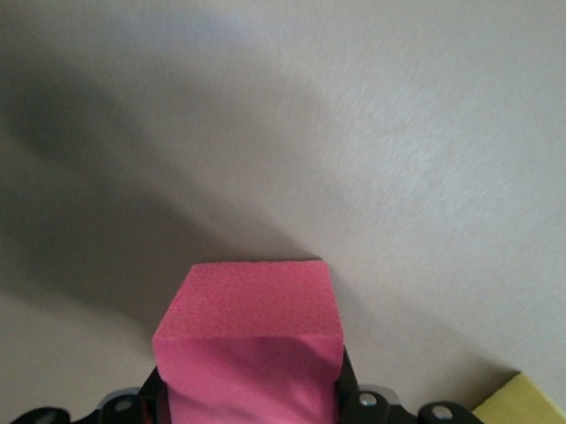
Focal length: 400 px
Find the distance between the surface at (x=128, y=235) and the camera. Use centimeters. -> 17.6 centimetres
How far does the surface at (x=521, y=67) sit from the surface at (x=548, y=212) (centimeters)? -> 6.2 centimetres
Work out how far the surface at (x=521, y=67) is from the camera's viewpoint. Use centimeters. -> 15.9 centimetres
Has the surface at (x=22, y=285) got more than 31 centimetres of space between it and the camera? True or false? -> false
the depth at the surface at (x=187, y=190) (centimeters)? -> 17.2 centimetres
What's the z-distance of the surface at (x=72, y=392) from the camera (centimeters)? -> 19.4 centimetres
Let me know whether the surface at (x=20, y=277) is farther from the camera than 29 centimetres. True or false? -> false
